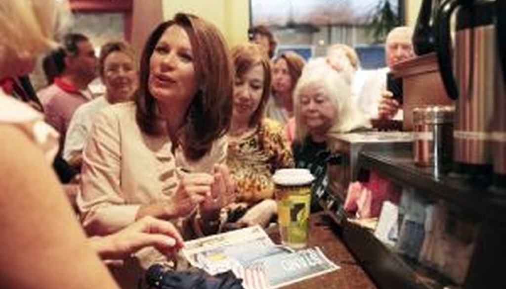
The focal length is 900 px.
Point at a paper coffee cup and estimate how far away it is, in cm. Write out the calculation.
Position in the image: (293, 204)
Opposite edges: (292, 168), (295, 248)
Size in the image = √((295 - 292)² + (248 - 168)²) = 80 px
True size ≈ 17.1 cm
Depth = focal length × true size / size in the image = 900 × 17.1 / 80 = 192.4 cm
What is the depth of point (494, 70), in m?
1.389
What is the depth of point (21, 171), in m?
1.152
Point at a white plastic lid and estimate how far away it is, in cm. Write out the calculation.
Position in the image: (293, 177)
Opposite edges: (272, 177), (314, 177)
Size in the image = 314 - 272 = 42 px
True size ≈ 9.0 cm
Depth = focal length × true size / size in the image = 900 × 9.0 / 42 = 192.9 cm
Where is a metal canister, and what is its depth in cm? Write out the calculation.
Position in the image: (433, 136)
Opposite edges: (434, 106), (436, 170)
Size in the image = √((436 - 434)² + (170 - 106)²) = 64 px
True size ≈ 11.7 cm
Depth = focal length × true size / size in the image = 900 × 11.7 / 64 = 164.5 cm
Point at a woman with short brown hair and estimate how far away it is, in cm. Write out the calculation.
Position in the image: (254, 139)
Opposite edges: (251, 43), (257, 223)
Size in the image = √((257 - 251)² + (223 - 43)²) = 180 px
True size ≈ 56.0 cm
Depth = focal length × true size / size in the image = 900 × 56.0 / 180 = 280.0 cm
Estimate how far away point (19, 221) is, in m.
1.153
